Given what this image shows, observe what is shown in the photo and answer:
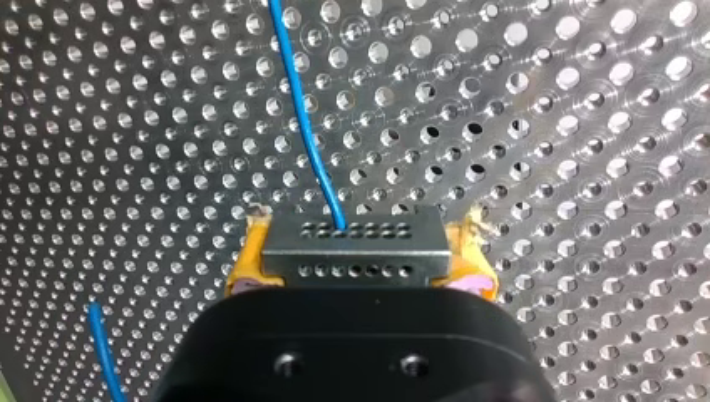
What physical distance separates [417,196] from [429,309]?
0.18 meters

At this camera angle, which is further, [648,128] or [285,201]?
[285,201]

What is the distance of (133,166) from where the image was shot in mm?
316

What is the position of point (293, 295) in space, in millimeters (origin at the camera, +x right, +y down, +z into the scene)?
(-10, 15, 86)

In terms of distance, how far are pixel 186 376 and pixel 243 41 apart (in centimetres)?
21.1

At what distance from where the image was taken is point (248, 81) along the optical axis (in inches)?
10.21

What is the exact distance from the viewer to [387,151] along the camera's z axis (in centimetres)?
25.1

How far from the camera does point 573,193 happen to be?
22.9cm

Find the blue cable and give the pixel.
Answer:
(305, 126)

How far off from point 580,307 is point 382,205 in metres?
0.11

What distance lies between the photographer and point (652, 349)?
0.815ft

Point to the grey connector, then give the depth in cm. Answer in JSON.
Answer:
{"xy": [352, 233], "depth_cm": 12.1}

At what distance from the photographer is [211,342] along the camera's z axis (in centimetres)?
7.8

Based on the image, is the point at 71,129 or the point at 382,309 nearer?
the point at 382,309

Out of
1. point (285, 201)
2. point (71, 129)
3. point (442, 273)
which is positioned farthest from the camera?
point (71, 129)

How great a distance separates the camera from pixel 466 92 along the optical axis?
0.741 feet

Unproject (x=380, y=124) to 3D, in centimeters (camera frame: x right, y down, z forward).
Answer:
(1.4, -4.0, 24.6)

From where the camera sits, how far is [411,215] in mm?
128

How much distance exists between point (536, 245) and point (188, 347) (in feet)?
0.67
